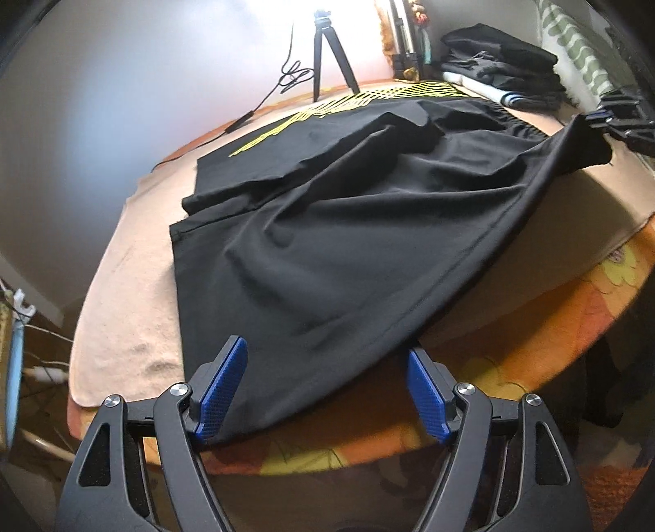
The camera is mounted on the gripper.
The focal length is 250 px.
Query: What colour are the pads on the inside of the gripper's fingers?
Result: Blue
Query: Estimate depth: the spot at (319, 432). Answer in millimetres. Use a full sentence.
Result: The estimated depth of the spot at (319, 432) from the camera is 107 millimeters.
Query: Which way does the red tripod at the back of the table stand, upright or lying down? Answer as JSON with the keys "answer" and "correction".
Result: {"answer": "upright", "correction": "The tripod is black, not red."}
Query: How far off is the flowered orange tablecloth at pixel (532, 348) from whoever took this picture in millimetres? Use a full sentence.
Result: Seen from the camera, the flowered orange tablecloth at pixel (532, 348) lies at a depth of 100 millimeters.
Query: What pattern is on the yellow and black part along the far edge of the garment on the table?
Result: Stripes
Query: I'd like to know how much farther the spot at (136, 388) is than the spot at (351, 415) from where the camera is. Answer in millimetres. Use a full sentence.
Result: The depth gap between the spot at (351, 415) and the farther spot at (136, 388) is 35 millimeters.
